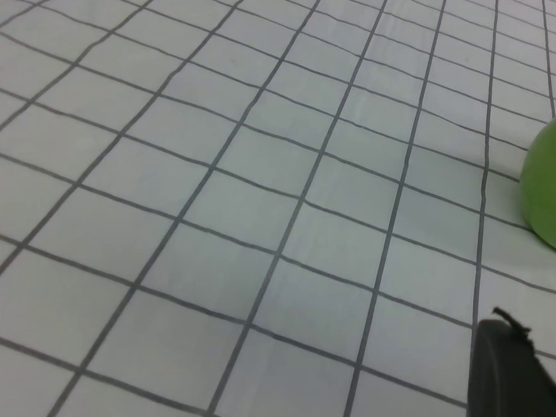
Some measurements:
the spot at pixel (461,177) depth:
32.9 centimetres
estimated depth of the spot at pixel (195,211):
27.1 centimetres
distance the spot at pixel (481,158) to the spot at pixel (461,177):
2.8 centimetres
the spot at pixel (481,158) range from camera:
34.6 centimetres
